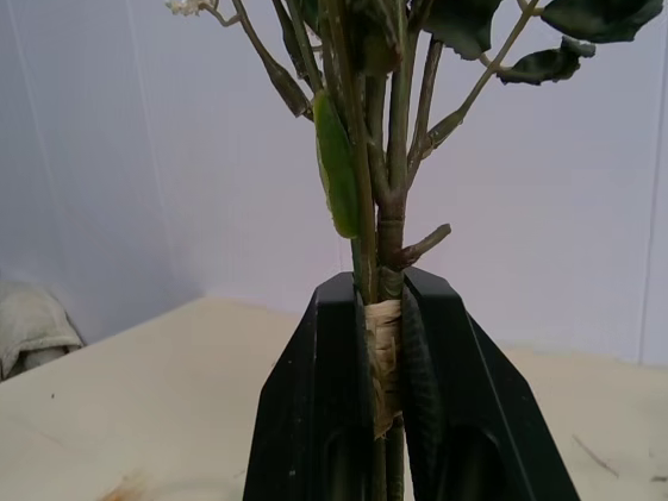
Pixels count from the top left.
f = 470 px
The camera is separated from pixel <456, 358> by 66 millimetres.
Of pixel <384, 91> and pixel <139, 82>, the more distant from the viewpoint is pixel <139, 82>.
The distance from pixel <139, 82> to pixel <73, 317> is 633 millimetres.
The z-distance from the camera to pixel <512, 386> is 64 millimetres.
Comparing how far pixel <279, 384> and pixel <73, 317> are from the camera, the farther is pixel <73, 317>.
As the crow flies, pixel <512, 386> to pixel <456, 358> is 8 millimetres.
Pixel <345, 54> lies at roughly 76 millimetres from the camera.
